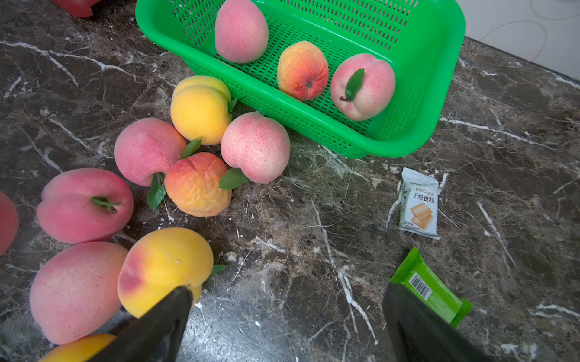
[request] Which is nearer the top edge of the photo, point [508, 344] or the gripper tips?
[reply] The gripper tips are nearer the top of the photo than point [508, 344].
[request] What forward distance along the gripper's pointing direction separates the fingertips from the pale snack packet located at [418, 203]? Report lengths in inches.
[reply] Roughly 6.7 in ahead of the tips.
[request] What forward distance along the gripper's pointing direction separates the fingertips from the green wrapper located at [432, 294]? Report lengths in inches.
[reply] Roughly 3.8 in ahead of the tips.
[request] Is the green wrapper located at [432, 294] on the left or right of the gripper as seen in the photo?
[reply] The answer is right.
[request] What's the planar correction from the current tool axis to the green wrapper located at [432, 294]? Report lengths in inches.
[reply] Shift 6.6 in right and 5.2 in down.
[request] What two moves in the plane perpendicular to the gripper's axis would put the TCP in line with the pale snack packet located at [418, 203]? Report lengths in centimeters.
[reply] Shift 17.2 cm right and 6.1 cm down.
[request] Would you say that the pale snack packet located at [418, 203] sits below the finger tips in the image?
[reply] No.
